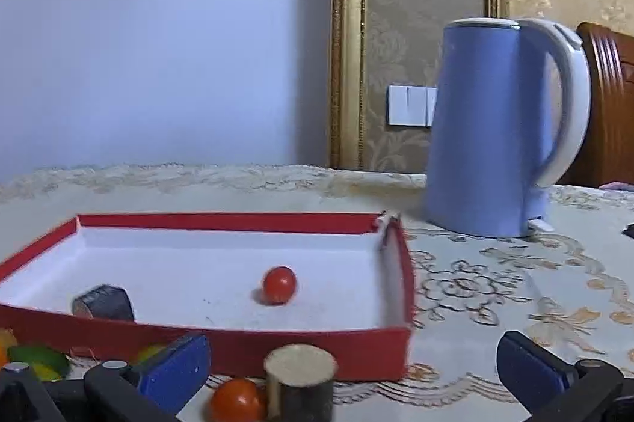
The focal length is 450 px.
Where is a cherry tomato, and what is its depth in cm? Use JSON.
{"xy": [280, 285], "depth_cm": 31.6}
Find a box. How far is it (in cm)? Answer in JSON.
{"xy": [239, 345], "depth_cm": 22.7}
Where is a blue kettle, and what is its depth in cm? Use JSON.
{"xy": [498, 128], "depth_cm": 43.9}
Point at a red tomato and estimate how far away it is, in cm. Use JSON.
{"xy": [236, 402], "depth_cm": 19.5}
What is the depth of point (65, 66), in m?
0.96
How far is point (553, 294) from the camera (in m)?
0.34
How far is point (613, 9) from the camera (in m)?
1.00
